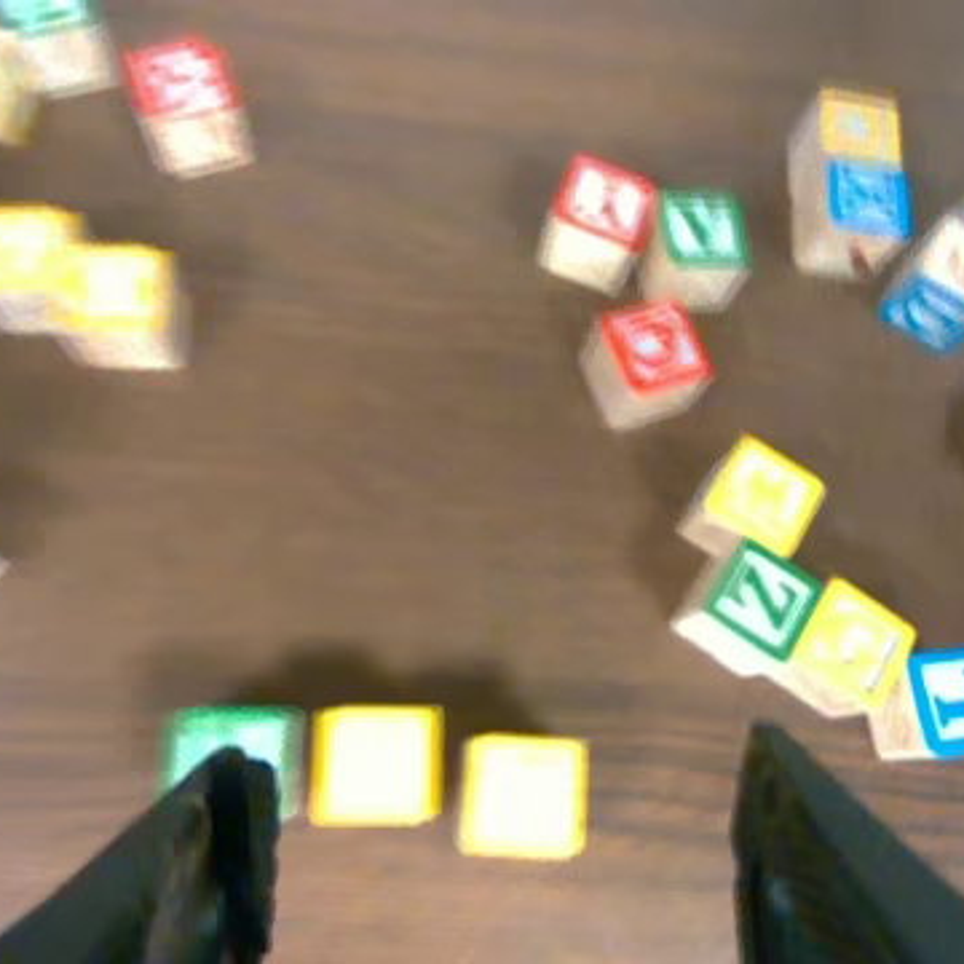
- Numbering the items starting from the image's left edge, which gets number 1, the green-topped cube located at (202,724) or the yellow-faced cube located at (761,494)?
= the green-topped cube
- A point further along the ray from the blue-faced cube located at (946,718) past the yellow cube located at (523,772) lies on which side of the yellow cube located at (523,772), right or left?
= left
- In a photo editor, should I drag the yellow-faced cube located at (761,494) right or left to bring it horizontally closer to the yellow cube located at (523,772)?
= left
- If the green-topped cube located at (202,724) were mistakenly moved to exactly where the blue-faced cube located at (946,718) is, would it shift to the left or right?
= right
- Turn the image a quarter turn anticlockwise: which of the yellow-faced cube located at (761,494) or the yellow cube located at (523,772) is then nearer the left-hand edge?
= the yellow-faced cube
